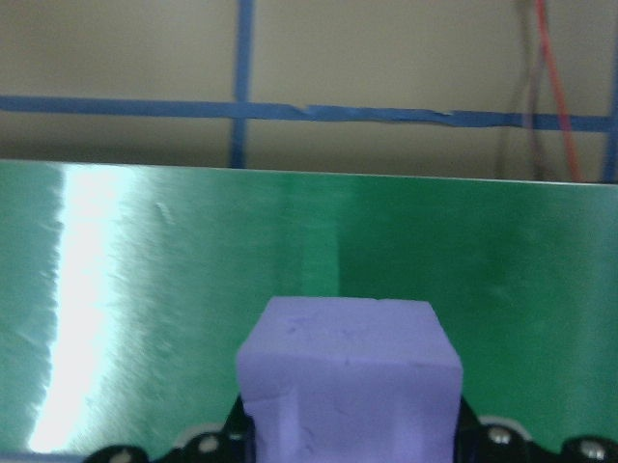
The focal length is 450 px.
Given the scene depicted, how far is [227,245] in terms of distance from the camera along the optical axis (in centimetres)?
22.3

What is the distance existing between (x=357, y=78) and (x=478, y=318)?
6.70 inches

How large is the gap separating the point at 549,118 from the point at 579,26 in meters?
0.062

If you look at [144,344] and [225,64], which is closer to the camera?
[144,344]

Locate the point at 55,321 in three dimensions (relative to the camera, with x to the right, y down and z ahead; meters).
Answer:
(-0.131, 0.046, 0.226)

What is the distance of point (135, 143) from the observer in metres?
0.300

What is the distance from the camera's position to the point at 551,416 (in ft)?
0.753

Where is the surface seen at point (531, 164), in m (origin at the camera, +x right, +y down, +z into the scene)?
(0.148, -0.045, 0.303)

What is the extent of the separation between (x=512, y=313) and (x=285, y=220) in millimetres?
124

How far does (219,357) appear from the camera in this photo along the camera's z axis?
227 millimetres

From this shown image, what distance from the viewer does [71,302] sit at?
225 mm

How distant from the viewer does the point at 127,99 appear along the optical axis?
0.972ft

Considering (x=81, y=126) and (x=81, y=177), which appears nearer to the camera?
(x=81, y=177)

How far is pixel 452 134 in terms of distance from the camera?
0.300 meters

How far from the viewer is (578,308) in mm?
224

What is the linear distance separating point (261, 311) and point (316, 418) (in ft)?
0.347
